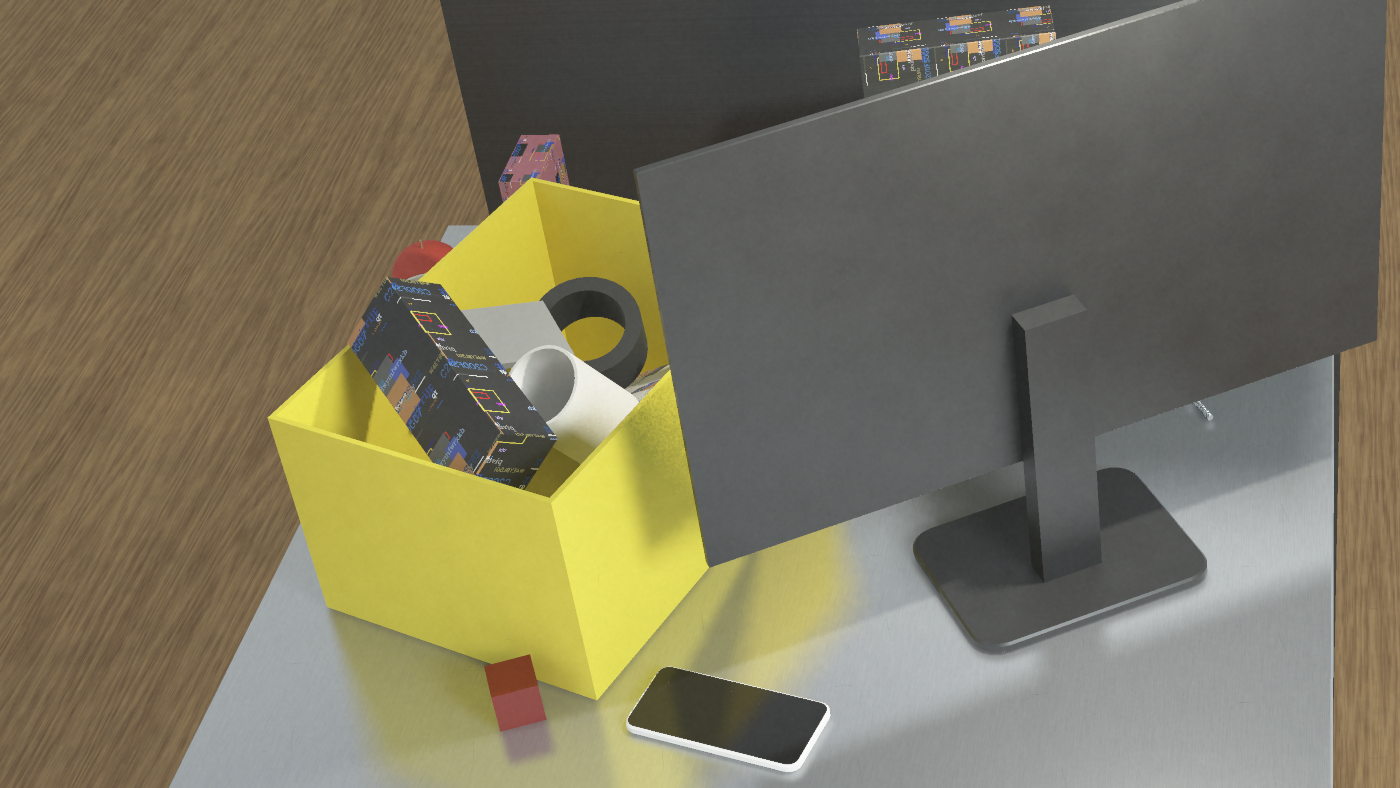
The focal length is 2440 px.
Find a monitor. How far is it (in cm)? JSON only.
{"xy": [1020, 290], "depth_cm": 195.5}
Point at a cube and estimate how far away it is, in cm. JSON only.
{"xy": [515, 692], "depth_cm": 204.8}
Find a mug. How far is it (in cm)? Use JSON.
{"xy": [587, 403], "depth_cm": 207.8}
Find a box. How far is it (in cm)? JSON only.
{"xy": [449, 384], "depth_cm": 204.6}
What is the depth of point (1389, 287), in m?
3.95
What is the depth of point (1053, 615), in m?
2.07
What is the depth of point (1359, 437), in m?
3.67
